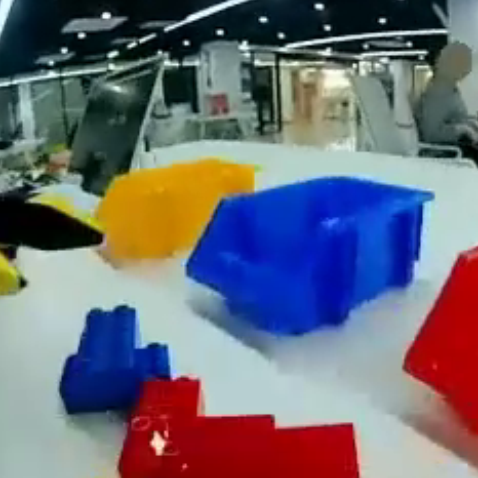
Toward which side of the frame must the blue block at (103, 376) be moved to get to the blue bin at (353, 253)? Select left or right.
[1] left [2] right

2

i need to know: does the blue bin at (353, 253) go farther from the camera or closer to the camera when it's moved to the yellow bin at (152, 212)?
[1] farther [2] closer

1

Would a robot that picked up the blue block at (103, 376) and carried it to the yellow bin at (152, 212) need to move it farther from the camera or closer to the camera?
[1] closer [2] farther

2

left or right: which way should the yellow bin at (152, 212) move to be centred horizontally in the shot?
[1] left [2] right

2

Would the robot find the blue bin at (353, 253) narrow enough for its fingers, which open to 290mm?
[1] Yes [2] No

1

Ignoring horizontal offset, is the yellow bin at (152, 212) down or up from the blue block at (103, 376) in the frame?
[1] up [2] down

1

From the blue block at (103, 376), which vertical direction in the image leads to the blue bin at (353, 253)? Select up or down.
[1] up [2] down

1

